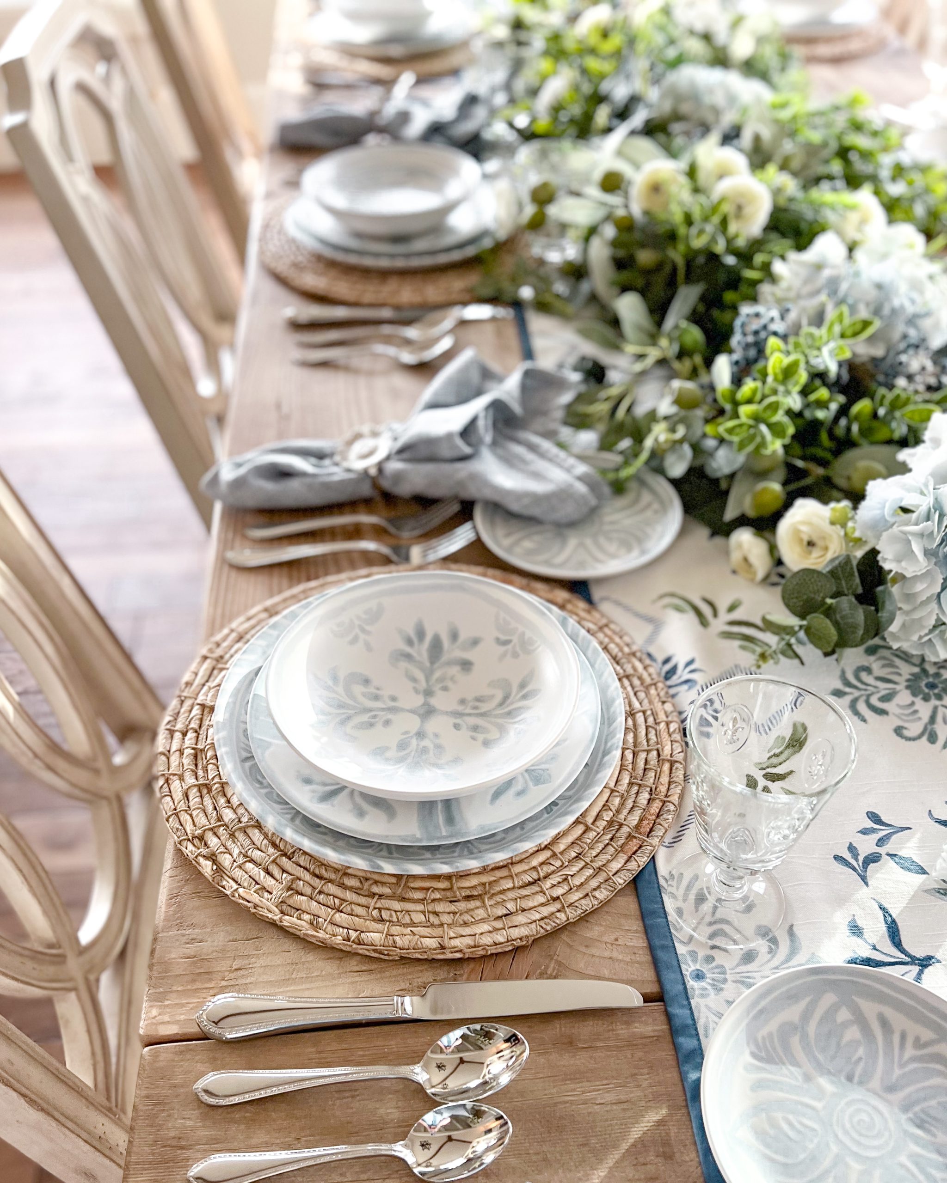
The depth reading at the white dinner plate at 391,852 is 982 mm.
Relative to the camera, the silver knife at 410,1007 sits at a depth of 919 mm.
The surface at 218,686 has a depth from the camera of 1090 mm.
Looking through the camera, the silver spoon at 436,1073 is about 893 mm away.
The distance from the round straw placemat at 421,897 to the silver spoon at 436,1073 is 111 mm.
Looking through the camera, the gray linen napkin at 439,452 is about 1255 mm away.
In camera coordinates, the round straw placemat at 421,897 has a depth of 964 mm.
